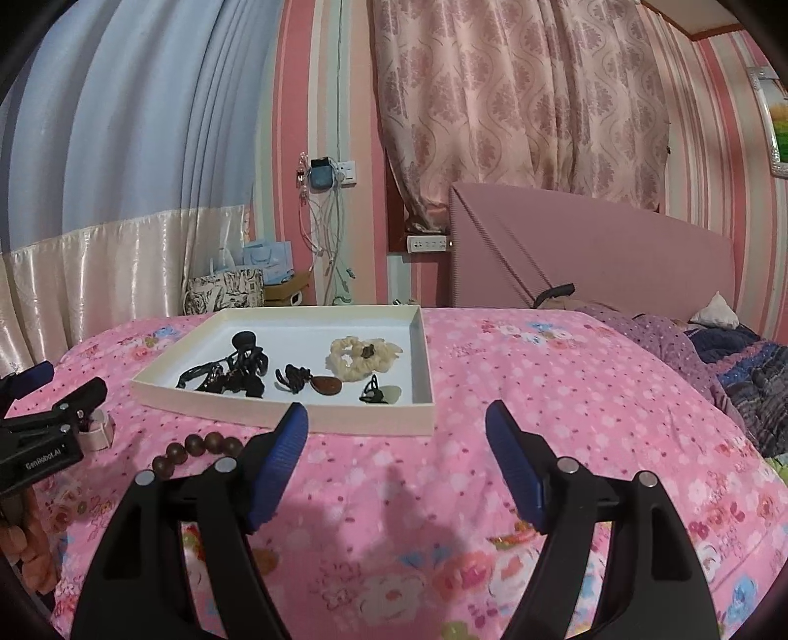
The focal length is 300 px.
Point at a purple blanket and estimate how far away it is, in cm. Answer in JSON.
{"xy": [655, 334], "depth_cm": 67.0}
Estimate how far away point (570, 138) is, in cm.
89.7
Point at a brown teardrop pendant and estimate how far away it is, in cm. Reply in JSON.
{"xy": [326, 385], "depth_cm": 30.1}
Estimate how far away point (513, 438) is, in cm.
8.5
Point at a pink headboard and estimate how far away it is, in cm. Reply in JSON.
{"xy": [521, 243], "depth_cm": 99.3}
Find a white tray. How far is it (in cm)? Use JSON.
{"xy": [296, 336], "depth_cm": 42.9}
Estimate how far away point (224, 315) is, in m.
0.455
